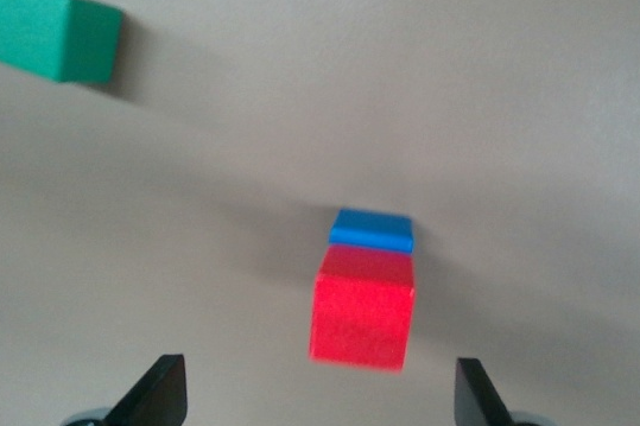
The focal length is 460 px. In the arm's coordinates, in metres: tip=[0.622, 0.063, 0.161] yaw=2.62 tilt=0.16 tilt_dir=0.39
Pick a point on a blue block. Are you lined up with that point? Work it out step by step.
Blue block: at (372, 230)
Going straight down, the gripper lands at: (345, 290)
Offset right in the image ≈ 0.011 m
Offset up in the image ≈ 0.013 m
Image right, in the arm's axes = (cos(yaw), sin(yaw)) = (cos(2.62), sin(2.62)) = (-0.867, 0.498)
Image up, in the arm's axes = (-sin(yaw), cos(yaw)) = (-0.498, -0.867)
Move = offset right · image right + offset up · image up = 0.011 · (-0.867, 0.498) + 0.013 · (-0.498, -0.867) = (-0.016, -0.006) m
Target = tip + move = (0.622, 0.063) + (-0.016, -0.006) = (0.606, 0.057) m
Distance to move = √((-0.016)² + (-0.006)²) = 0.017 m
Lined up (within 0.02 m)? 0.017 < 0.02, so yes
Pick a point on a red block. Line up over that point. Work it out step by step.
Red block: at (362, 315)
Going straight down, the gripper lands at: (345, 290)
Offset right in the image ≈ 0.009 m
Offset up in the image ≈ -0.013 m
Image right, in the arm's axes = (cos(yaw), sin(yaw)) = (cos(2.62), sin(2.62)) = (-0.867, 0.498)
Image up, in the arm's axes = (-sin(yaw), cos(yaw)) = (-0.498, -0.867)
Move = offset right · image right + offset up · image up = 0.009 · (-0.867, 0.498) + (-0.013) · (-0.498, -0.867) = (-0.001, 0.016) m
Target = tip + move = (0.622, 0.063) + (-0.001, 0.016) = (0.621, 0.079) m
Distance to move = √((-0.001)² + 0.016²) = 0.016 m
Lined up to begin with (within 0.02 m)? 0.016 < 0.02, so yes
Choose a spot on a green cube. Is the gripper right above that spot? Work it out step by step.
Green cube: at (51, 29)
Going straight down, the gripper lands at: (345, 290)
Offset right in the image ≈ -0.167 m
Offset up in the image ≈ 0.131 m
Image right, in the arm's axes = (cos(yaw), sin(yaw)) = (cos(2.62), sin(2.62)) = (-0.867, 0.498)
Image up, in the arm's axes = (-sin(yaw), cos(yaw)) = (-0.498, -0.867)
Move = offset right · image right + offset up · image up = -0.167 · (-0.867, 0.498) + 0.131 · (-0.498, -0.867) = (0.080, -0.197) m
Target = tip + move = (0.622, 0.063) + (0.080, -0.197) = (0.702, -0.134) m
Distance to move = √(0.080² + (-0.197)²) = 0.213 m
Lined up (within 0.02 m)? 0.213 ≥ 0.02, so no
